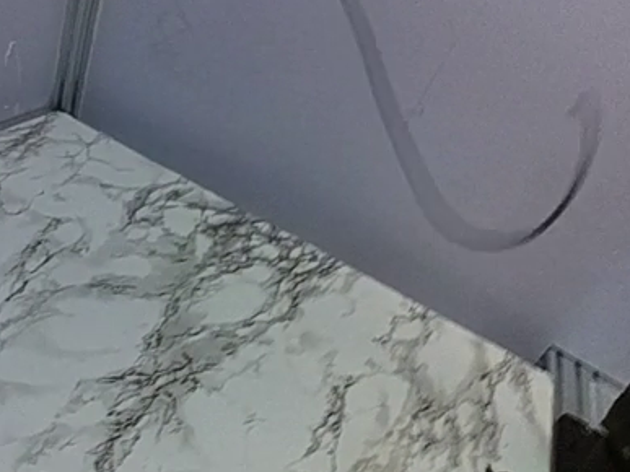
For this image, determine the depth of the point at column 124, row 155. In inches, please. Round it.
25
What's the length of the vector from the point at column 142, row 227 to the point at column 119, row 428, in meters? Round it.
0.24
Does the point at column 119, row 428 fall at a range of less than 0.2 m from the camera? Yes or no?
No
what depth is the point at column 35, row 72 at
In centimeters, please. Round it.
63
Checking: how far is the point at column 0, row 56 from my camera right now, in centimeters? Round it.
56
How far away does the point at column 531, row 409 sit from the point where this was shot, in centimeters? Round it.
51
